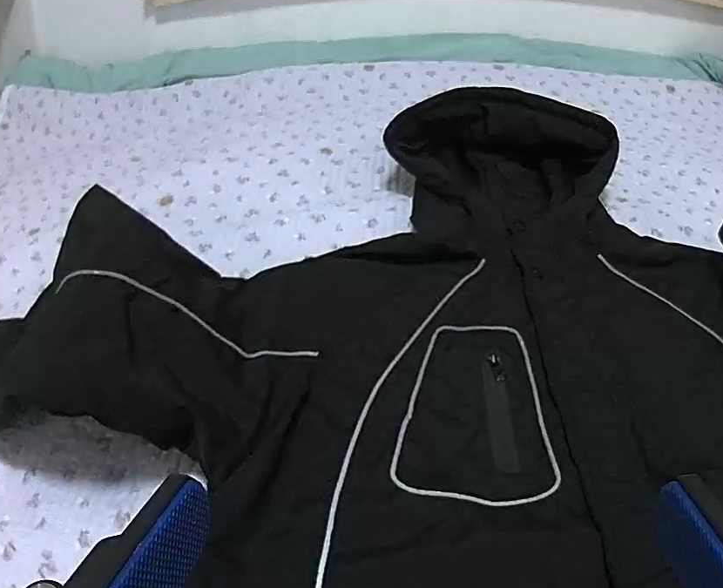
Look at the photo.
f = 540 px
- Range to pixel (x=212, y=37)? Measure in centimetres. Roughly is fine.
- About 98 centimetres.
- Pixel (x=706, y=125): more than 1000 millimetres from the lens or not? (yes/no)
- No.
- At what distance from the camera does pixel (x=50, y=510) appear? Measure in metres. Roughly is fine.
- About 0.31 metres.
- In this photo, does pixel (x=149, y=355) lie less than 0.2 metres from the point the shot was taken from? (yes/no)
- No.
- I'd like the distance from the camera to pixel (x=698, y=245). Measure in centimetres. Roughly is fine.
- About 51 centimetres.
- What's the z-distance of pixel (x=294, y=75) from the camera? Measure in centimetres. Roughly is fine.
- About 90 centimetres.
